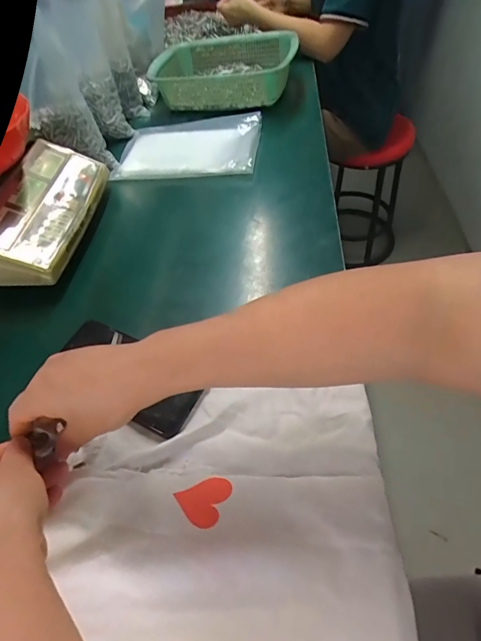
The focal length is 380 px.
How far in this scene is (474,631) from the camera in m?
0.359

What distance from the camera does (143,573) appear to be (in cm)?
28.5

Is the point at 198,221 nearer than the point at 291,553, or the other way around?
the point at 291,553

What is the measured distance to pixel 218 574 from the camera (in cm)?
28.6

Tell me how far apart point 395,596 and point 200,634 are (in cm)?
14.1

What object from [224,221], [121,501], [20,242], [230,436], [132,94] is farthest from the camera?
[132,94]

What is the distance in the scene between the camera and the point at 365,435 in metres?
0.341

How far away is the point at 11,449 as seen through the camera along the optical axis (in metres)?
0.278

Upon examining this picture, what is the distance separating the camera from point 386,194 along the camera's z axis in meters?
1.447

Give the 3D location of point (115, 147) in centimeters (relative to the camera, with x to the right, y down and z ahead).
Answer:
(-24.5, -34.1, 75.0)

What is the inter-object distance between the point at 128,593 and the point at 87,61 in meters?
0.816

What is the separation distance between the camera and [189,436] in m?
0.352

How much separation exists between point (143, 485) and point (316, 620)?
0.165 m

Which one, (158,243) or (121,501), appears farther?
(158,243)

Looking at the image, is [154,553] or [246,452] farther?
[246,452]

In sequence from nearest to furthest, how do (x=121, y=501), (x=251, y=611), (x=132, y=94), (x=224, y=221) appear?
(x=251, y=611), (x=121, y=501), (x=224, y=221), (x=132, y=94)

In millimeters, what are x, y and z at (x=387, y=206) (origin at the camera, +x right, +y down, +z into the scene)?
(580, -452, 1504)

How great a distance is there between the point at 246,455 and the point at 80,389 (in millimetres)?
158

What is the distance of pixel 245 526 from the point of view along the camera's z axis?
30.4 cm

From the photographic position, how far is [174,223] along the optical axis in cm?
66.2

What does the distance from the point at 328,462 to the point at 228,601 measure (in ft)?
0.422

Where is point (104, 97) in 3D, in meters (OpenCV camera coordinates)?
(-0.249, -0.407, 0.696)

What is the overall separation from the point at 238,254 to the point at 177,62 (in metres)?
0.538
